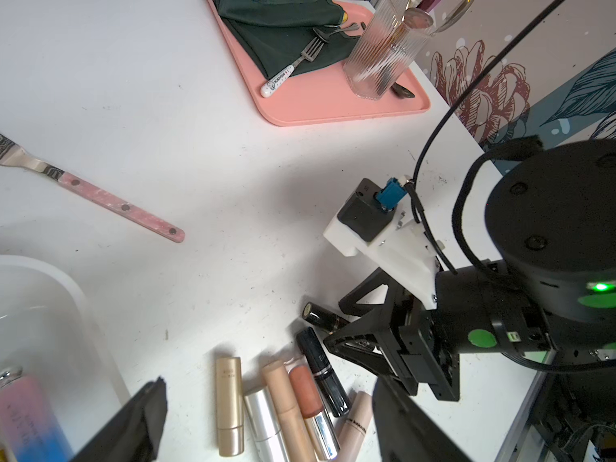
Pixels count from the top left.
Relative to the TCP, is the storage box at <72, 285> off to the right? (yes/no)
no

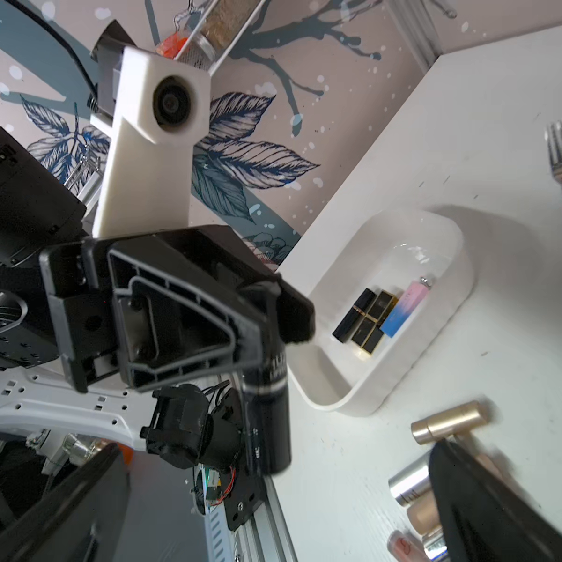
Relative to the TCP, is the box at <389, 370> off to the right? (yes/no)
yes

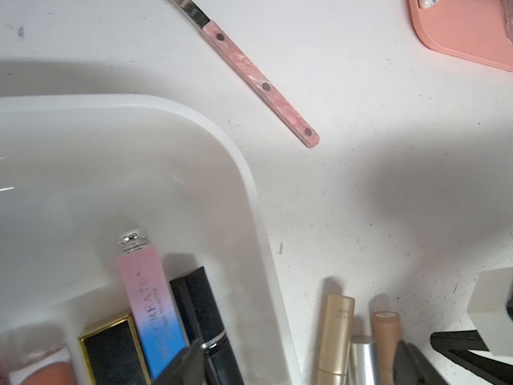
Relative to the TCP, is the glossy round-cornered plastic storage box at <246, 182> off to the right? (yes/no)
no

